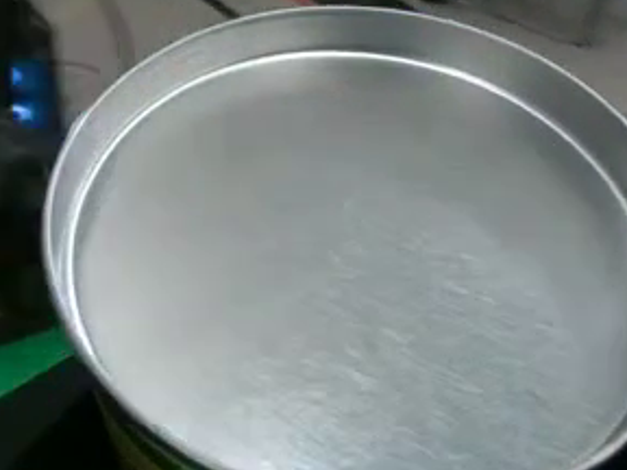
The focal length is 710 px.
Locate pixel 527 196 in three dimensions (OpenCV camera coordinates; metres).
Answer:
(0.028, -0.005, 0.094)

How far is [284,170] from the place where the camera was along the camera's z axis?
0.313 feet

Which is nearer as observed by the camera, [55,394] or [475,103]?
[55,394]

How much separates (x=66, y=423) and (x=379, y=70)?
0.212ft

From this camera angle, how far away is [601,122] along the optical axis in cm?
9.5

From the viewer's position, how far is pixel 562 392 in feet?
0.260

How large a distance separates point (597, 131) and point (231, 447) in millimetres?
63

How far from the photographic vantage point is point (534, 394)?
0.260 feet

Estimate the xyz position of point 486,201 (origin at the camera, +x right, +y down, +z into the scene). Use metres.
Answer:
(0.023, -0.004, 0.094)

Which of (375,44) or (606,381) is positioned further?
(375,44)

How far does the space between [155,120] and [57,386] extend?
0.038 metres

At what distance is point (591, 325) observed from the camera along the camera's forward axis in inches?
3.33

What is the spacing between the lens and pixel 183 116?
9.8cm

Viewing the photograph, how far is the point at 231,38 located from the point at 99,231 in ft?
0.113

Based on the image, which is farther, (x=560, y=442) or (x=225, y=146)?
(x=225, y=146)

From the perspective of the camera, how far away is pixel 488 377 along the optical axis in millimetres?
80

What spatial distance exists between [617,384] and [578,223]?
22 mm

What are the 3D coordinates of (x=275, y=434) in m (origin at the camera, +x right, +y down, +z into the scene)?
(-0.004, 0.021, 0.074)

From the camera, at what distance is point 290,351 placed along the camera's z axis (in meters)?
0.081

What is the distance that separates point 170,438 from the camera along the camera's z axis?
6.9 cm

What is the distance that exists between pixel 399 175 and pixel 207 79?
31mm
